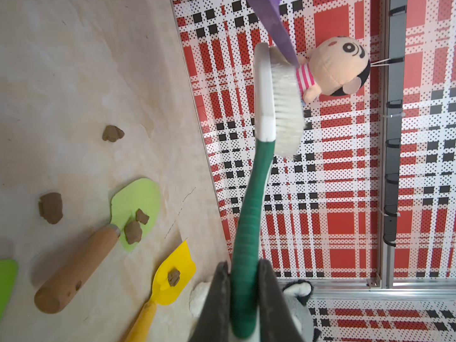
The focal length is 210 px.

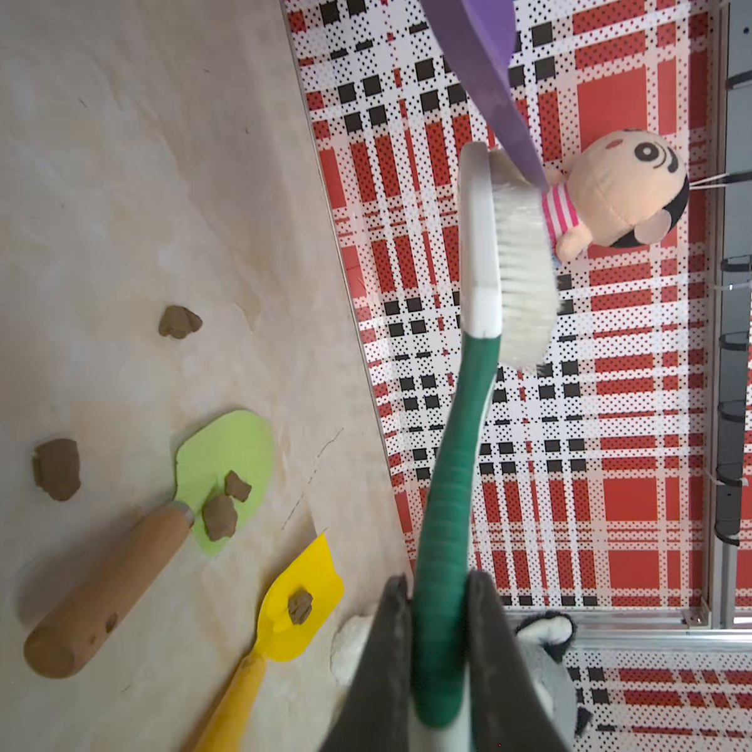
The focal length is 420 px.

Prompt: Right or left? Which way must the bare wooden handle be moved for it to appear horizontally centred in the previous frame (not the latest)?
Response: Right.

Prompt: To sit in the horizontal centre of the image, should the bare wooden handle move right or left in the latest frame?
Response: Right.

